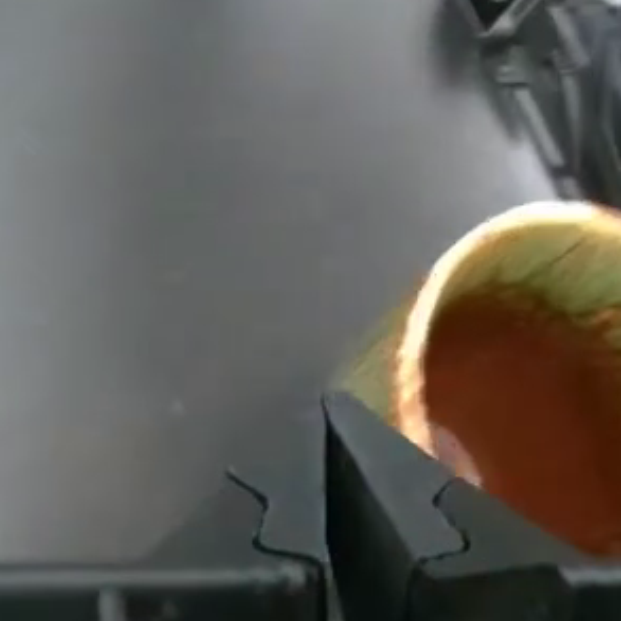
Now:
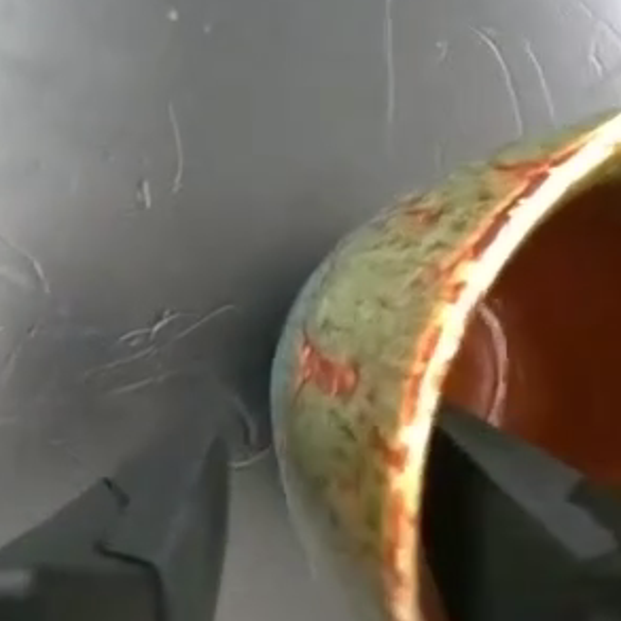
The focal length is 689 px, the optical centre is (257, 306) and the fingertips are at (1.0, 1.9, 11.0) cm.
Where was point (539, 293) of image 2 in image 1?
[469, 397]
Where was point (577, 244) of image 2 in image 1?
[472, 354]
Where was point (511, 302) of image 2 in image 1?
[453, 409]
